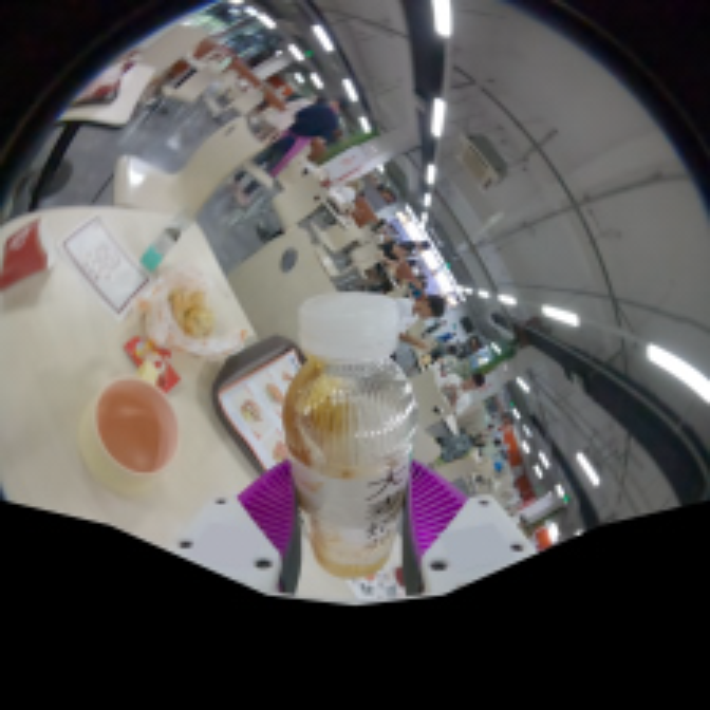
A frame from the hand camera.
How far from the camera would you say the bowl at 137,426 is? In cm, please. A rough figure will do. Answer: 21 cm
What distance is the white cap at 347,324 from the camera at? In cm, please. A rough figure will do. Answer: 8 cm
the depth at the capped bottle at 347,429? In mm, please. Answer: 90 mm
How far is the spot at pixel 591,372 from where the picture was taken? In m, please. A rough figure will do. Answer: 3.35 m
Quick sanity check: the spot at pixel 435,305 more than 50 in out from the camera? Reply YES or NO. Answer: YES
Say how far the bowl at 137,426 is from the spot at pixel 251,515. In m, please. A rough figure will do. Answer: 0.23 m
